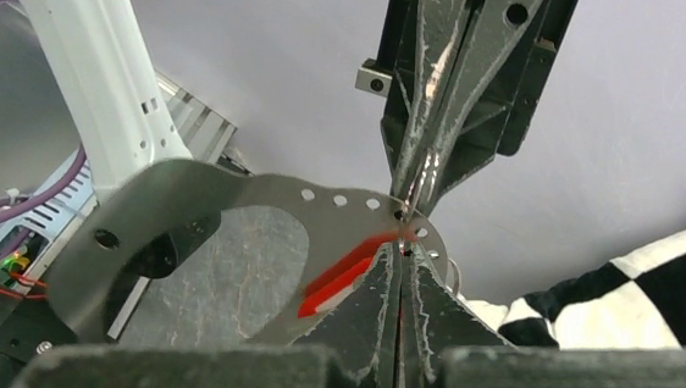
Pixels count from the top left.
Operator: depth of the spot at pixel 302,360
Answer in a sentence.
Robot: Along the camera's viewing axis, the spot at pixel 302,360 is 3.5 cm out.
Operator: depth of the spot at pixel 256,134
Answer in a sentence.
Robot: Along the camera's viewing axis, the spot at pixel 256,134 is 77.2 cm out.
Operator: depth of the spot at pixel 60,56
Answer in a sentence.
Robot: Along the camera's viewing axis, the spot at pixel 60,56 is 37.8 cm out.
